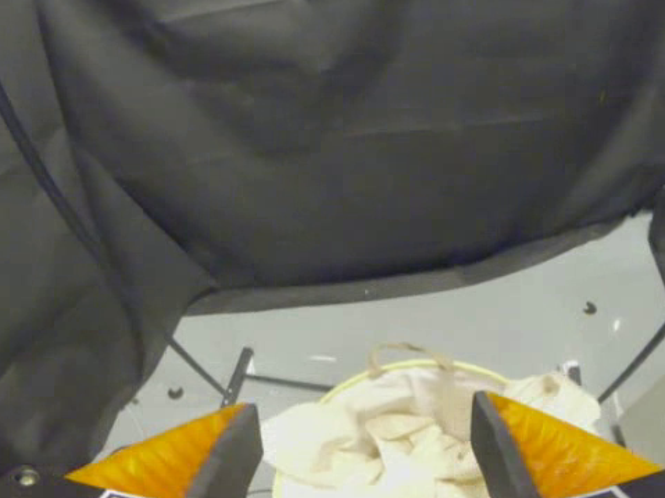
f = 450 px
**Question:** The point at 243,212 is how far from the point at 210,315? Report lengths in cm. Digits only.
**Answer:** 38.7

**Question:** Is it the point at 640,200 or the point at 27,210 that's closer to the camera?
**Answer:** point at 27,210

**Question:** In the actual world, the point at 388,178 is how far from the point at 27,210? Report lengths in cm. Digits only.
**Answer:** 85.5

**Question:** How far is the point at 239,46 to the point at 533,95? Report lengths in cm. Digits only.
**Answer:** 68.3

